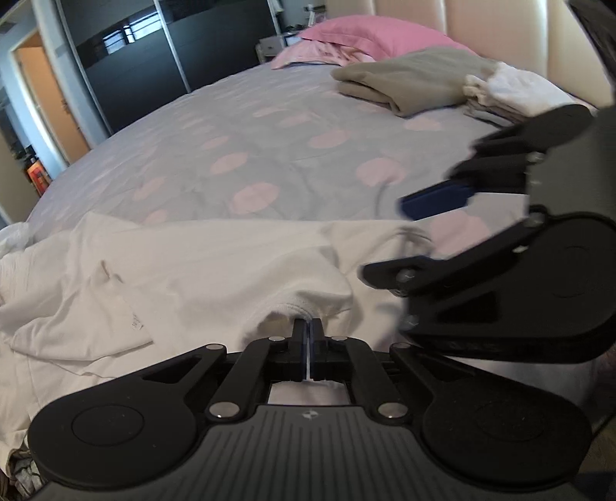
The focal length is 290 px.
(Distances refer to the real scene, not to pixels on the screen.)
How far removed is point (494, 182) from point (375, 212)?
0.18 m

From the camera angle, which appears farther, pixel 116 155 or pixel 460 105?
pixel 116 155

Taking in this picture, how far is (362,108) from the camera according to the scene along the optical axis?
0.56 meters

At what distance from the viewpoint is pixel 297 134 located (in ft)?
1.66

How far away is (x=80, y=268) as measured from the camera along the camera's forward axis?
0.30m

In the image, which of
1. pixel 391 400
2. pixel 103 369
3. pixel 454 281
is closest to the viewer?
pixel 391 400

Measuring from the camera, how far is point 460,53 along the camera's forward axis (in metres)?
0.61

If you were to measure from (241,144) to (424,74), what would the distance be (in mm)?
428

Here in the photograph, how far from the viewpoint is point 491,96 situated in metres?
0.39

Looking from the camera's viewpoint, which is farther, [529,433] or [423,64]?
[423,64]

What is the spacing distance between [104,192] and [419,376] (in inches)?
31.26

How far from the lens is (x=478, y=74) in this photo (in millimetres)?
520

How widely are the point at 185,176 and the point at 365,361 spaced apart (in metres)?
0.51

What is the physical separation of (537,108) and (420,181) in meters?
0.30

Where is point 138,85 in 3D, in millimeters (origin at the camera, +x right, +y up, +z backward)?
(-1366, 1360, -1683)

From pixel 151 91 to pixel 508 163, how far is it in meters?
2.50

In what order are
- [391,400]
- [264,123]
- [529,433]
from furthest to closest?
1. [264,123]
2. [391,400]
3. [529,433]

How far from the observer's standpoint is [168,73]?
1.74 metres

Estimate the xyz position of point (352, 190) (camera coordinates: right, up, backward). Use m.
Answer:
(0.051, 0.083, -0.354)

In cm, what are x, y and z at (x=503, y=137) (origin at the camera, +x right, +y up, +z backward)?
(11.4, 7.1, -13.3)

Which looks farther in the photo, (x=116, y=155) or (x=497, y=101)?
(x=116, y=155)

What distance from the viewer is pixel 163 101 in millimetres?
1875

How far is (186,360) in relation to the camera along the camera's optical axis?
0.278ft
